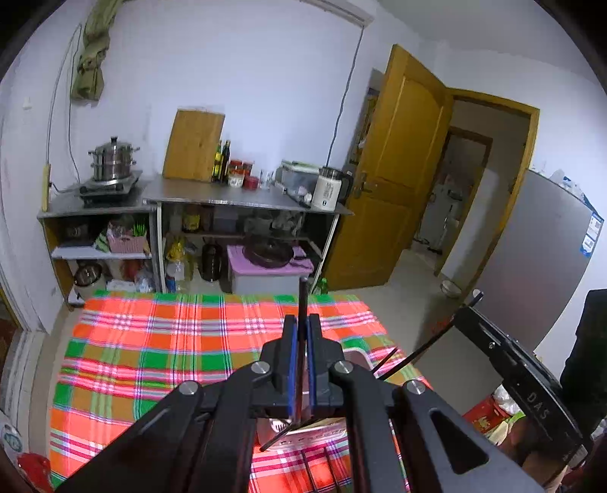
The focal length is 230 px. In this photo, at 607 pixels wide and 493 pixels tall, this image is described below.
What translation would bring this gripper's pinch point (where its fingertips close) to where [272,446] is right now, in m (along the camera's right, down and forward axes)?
(-0.039, 0.235, 0.128)

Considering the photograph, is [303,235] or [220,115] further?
[303,235]

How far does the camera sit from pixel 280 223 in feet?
5.180

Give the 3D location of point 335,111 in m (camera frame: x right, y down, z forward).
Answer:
(0.254, -1.066, 1.411)

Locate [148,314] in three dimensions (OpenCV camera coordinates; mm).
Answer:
(-323, 115, 415)

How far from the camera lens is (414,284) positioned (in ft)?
7.721

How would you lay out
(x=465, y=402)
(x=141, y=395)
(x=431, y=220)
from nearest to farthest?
(x=141, y=395) < (x=465, y=402) < (x=431, y=220)

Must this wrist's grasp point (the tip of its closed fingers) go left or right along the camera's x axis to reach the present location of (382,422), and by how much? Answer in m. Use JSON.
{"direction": "right", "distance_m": 0.022}

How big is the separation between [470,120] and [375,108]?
2.058 metres

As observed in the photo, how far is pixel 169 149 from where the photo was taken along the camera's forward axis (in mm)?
1129

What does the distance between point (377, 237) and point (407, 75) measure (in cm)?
126.0

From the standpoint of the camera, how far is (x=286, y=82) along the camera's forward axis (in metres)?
1.185

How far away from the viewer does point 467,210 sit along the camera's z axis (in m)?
2.269

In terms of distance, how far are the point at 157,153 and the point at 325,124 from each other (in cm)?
114.5

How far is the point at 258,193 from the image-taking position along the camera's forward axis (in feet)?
4.239

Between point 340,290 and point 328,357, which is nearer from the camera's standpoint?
point 328,357

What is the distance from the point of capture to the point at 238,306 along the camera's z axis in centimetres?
52.1

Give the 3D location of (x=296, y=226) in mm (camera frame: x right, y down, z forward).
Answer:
(-26, -242, 1664)

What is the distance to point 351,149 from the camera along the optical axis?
163.3 cm

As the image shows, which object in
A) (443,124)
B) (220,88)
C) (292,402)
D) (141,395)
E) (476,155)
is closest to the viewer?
(292,402)

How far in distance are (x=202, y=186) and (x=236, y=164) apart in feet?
0.943

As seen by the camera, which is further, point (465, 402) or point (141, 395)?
point (465, 402)

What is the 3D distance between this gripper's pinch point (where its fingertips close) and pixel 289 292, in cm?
137.4

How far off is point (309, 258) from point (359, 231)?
409mm

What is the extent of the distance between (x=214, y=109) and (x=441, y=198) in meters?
3.468

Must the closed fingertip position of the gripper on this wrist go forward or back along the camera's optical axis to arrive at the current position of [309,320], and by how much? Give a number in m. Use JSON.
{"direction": "back", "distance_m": 0.021}

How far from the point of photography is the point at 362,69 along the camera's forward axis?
1.256 meters
